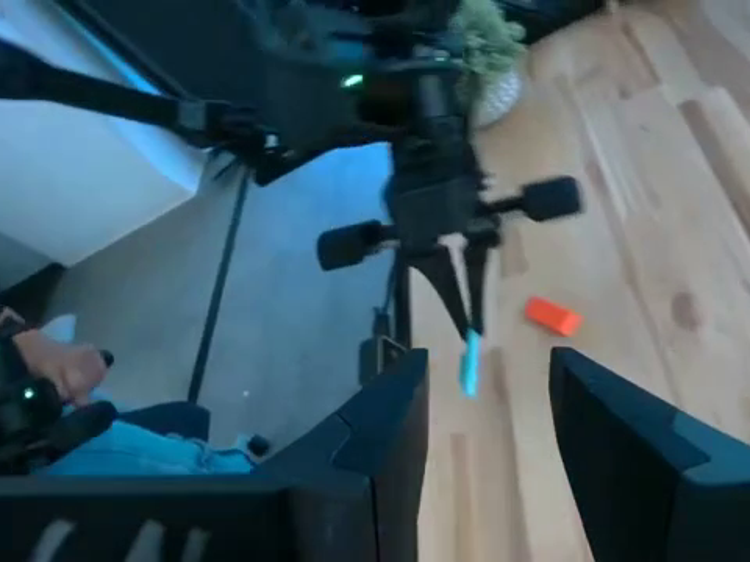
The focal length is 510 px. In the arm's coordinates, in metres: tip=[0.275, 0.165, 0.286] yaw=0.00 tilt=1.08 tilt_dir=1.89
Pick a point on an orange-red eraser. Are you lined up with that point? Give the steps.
Orange-red eraser: pixel (542, 311)
Spot straight below the gripper: (704, 554)
Gap right in the picture ≈ -0.080 m
Gap up in the picture ≈ 0.201 m
Picture right, in the arm's axes = (cos(yaw), sin(yaw)) = (cos(0.00), sin(0.00)) = (1.000, 0.000)
Picture up, in the arm's axes = (-sin(yaw), cos(yaw)) = (0.000, 1.000)
Move = gap right · picture right + gap up · picture up = -0.080 · (1.000, 0.000) + 0.201 · (0.000, 1.000) = (-0.080, 0.201) m
Target = tip + move = (0.275, 0.165) + (-0.080, 0.201) = (0.195, 0.366) m
Length of the move = √((-0.080)² + 0.201²) = 0.216 m
Lined up (within 0.02 m)? 0.216 ≥ 0.02, so no
